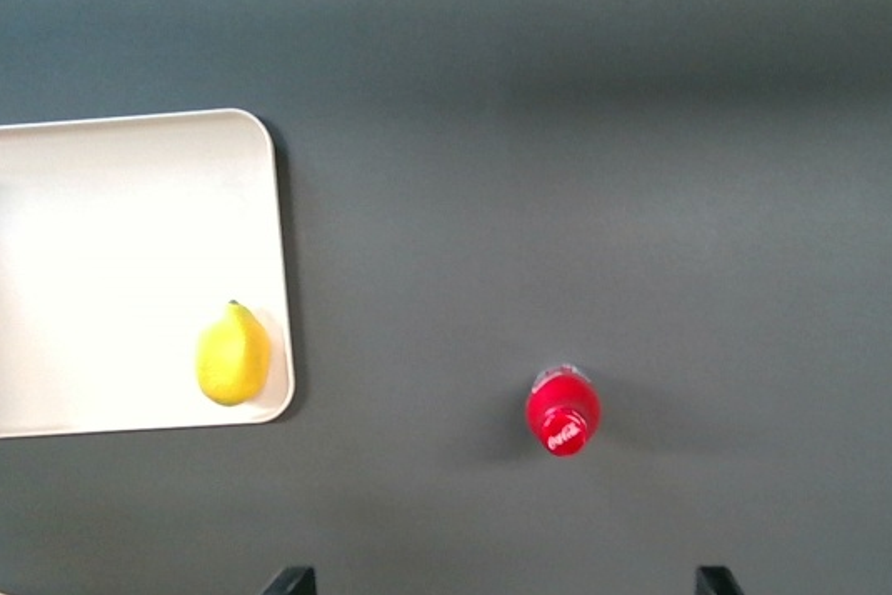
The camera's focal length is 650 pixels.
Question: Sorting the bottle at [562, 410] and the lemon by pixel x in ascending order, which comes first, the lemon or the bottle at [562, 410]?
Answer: the lemon

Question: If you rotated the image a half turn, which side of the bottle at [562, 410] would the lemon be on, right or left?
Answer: right

